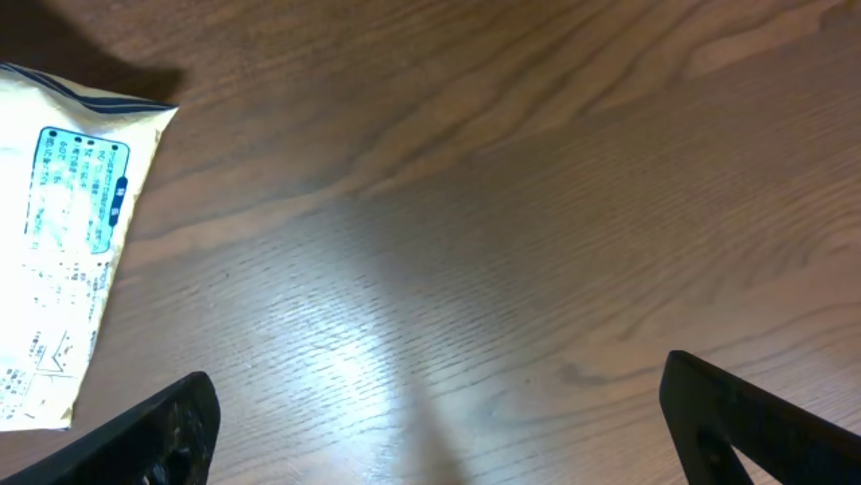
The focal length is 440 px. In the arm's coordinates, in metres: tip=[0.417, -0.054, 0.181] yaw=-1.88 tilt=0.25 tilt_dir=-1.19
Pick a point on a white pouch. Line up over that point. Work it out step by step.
White pouch: pixel (78, 132)
Spot straight below the gripper: (371, 217)
Offset right in the image ≈ -0.132 m
Offset up in the image ≈ 0.053 m
Image right, in the arm's axes = (cos(yaw), sin(yaw)) = (cos(-1.88), sin(-1.88)) = (-0.304, -0.953)
Image up, in the arm's axes = (-sin(yaw), cos(yaw)) = (0.953, -0.304)
Move = offset right × image right + offset up × image up = -0.132 × (-0.304, -0.953) + 0.053 × (0.953, -0.304) = (0.091, 0.110) m
Target = tip + move = (0.417, -0.054) + (0.091, 0.110) = (0.508, 0.056) m
Length of the move = √(0.091² + 0.110²) = 0.143 m
Lined up already (within 0.02 m)? 0.143 ≥ 0.02, so no
